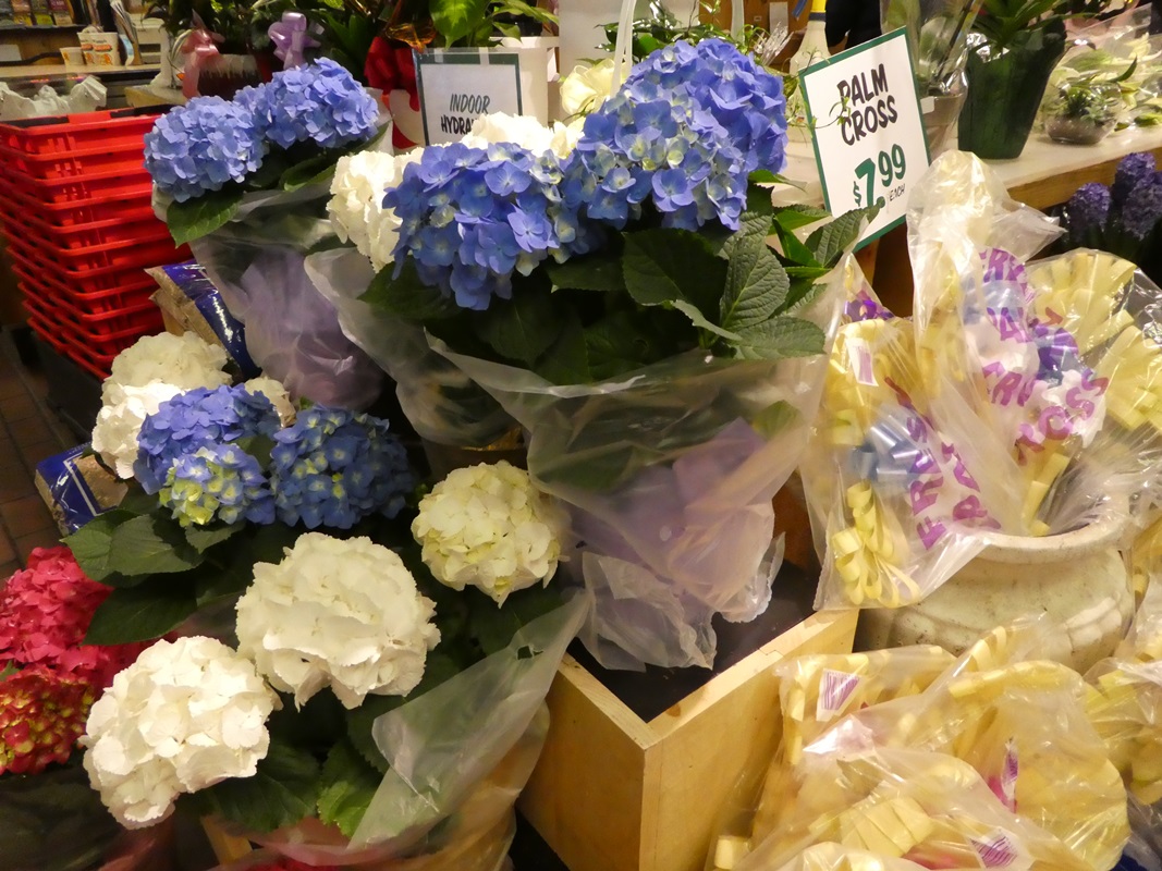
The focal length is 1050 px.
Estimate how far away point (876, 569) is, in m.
1.18
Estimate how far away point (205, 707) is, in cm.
93.9
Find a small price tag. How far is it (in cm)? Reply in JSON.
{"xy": [867, 129], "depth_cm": 132.4}
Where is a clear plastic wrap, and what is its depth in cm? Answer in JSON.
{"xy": [667, 487], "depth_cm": 97.2}
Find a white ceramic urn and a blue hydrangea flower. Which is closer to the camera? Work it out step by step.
White ceramic urn: at (1020, 591), depth ≈ 120.7 cm
Blue hydrangea flower: at (679, 139), depth ≈ 83.8 cm
Compare the depths: 83.8 < 120.7
Closer: blue hydrangea flower
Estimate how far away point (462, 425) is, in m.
1.04
